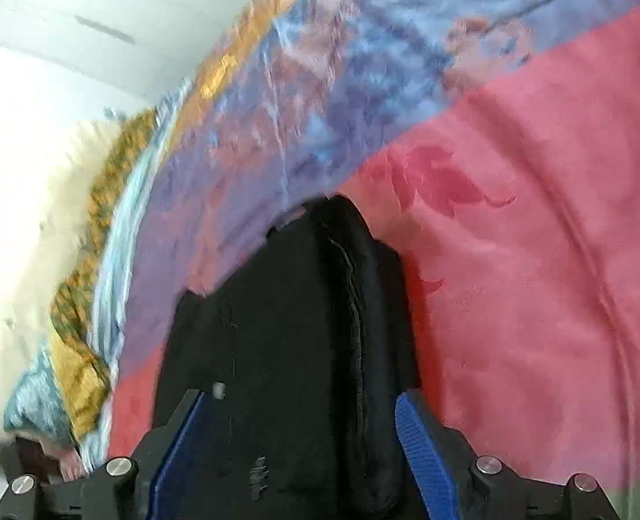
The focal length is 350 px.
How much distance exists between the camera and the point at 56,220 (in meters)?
1.16

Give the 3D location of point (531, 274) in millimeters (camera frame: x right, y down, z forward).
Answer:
(98, 4, 144)

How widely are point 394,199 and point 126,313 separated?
0.75 metres

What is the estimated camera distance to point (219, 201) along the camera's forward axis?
509 mm

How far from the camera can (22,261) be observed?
0.99 meters

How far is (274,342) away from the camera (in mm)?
188

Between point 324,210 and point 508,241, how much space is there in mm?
101

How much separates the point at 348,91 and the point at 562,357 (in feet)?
1.03

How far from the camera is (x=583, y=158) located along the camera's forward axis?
0.455 ft

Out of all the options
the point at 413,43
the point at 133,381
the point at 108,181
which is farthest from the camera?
the point at 108,181

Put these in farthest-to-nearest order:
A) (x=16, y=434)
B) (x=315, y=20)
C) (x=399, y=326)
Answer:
(x=16, y=434) > (x=315, y=20) > (x=399, y=326)

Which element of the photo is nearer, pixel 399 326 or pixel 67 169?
pixel 399 326

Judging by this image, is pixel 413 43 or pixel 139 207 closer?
pixel 413 43

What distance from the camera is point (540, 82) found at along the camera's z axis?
6.67 inches

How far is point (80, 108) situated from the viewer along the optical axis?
171.0cm

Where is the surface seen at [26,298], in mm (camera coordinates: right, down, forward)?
(-1058, 101, 952)

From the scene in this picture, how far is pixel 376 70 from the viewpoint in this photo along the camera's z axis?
1.021 ft

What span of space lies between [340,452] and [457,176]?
16.7 centimetres

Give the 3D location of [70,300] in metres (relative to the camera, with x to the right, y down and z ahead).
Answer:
(-0.778, 0.105, 0.902)

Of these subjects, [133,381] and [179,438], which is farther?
[133,381]

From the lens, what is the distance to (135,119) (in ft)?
5.00

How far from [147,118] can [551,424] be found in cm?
184.9

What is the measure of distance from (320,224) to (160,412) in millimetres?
255
